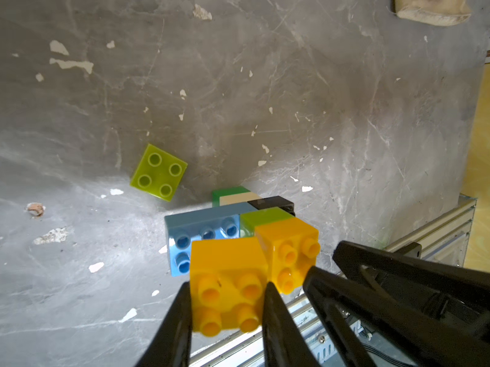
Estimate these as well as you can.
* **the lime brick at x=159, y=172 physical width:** 3.1 centimeters
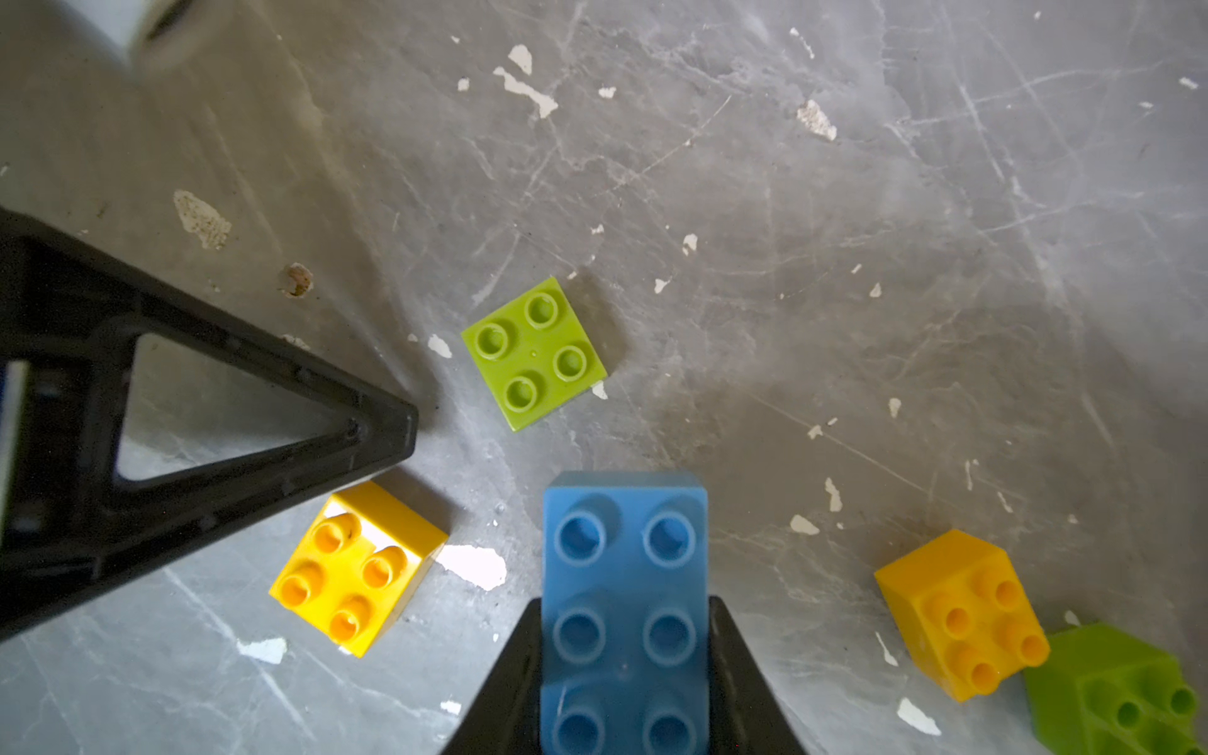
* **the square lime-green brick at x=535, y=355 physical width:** 3.1 centimeters
